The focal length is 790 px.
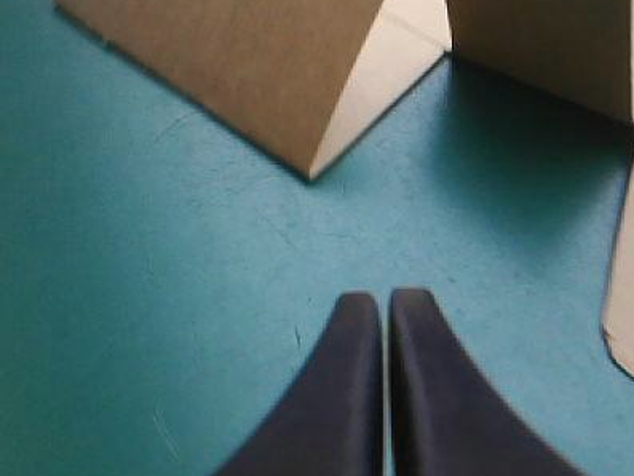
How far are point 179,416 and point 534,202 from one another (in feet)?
0.533

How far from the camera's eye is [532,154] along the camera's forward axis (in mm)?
342

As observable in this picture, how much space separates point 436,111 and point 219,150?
0.331ft

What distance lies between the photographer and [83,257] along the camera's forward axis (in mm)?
328

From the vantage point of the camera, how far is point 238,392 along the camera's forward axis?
0.292 m

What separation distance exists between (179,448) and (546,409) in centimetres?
12.6

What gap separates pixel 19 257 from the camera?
0.330 meters

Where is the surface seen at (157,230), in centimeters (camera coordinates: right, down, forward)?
(-6.5, -0.3, 33.3)

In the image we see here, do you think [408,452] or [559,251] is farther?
[559,251]

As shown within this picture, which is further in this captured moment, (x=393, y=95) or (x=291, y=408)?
(x=393, y=95)

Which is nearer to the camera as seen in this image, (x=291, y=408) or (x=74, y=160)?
(x=291, y=408)

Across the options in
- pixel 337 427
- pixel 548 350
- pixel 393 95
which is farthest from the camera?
pixel 393 95

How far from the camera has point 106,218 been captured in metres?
0.338

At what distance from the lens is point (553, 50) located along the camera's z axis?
0.328 metres

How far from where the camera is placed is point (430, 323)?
104mm

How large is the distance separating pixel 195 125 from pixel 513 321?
16.7cm

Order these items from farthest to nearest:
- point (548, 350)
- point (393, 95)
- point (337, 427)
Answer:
point (393, 95) → point (548, 350) → point (337, 427)

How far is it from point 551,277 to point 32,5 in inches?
11.71

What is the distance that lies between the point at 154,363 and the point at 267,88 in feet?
0.413

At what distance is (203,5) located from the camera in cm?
35.9

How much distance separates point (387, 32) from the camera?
391 mm

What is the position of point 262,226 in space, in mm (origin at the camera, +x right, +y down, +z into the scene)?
(-22, -5, 331)

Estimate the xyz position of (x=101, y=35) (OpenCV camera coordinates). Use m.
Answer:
(-0.109, -0.102, 0.400)
